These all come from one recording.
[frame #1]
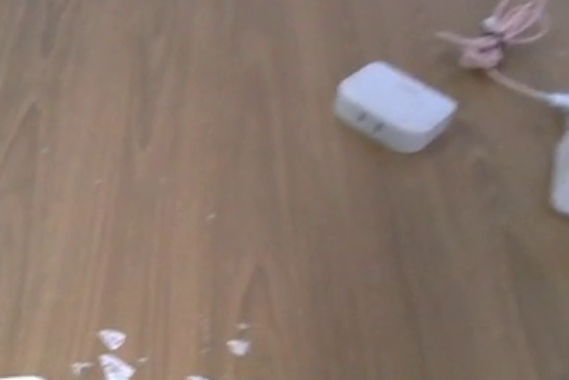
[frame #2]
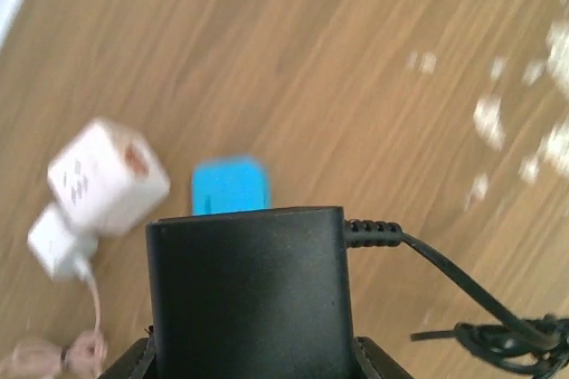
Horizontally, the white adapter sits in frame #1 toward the right.
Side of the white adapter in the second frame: left.
